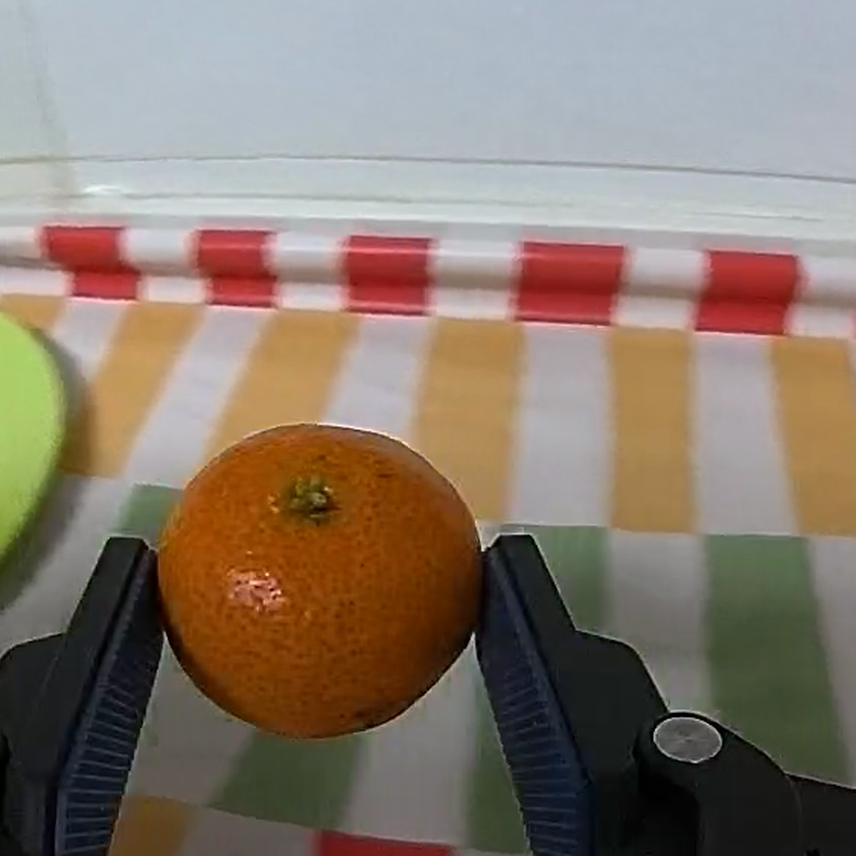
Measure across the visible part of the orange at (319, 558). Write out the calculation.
Actual size ≈ 3.9 cm
Endpoints: (319, 425), (319, 736)
Size in the image = 736 - 425 = 311 px
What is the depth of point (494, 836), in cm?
21.5
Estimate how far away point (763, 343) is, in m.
0.362
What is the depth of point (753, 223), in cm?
35.8
